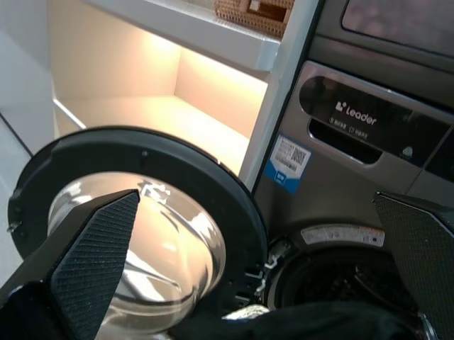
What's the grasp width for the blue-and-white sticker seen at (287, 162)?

5.5 cm

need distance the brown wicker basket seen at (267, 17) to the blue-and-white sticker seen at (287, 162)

30.4 cm

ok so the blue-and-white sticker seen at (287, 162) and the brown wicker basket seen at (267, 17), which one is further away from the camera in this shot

the brown wicker basket

